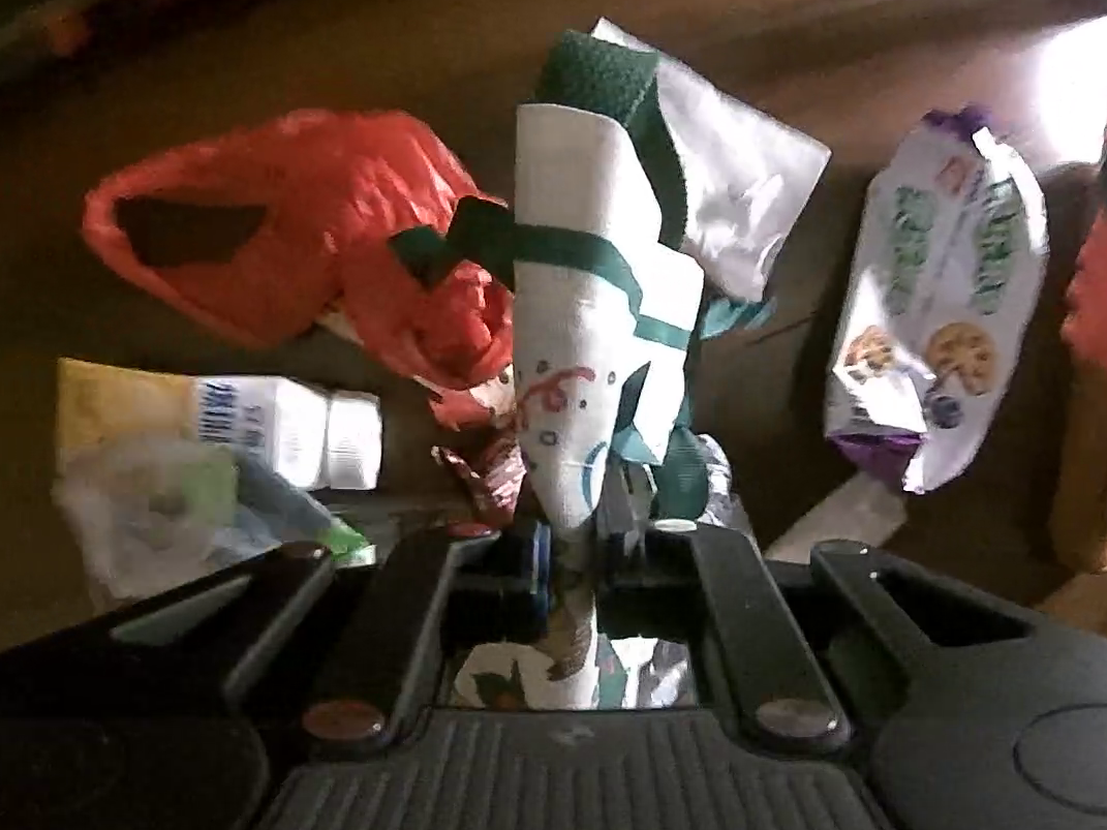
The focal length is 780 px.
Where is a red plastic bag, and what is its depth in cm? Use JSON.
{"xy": [334, 185], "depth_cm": 29.3}
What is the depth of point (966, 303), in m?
0.340
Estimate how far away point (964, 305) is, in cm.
34.0
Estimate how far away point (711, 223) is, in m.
0.348
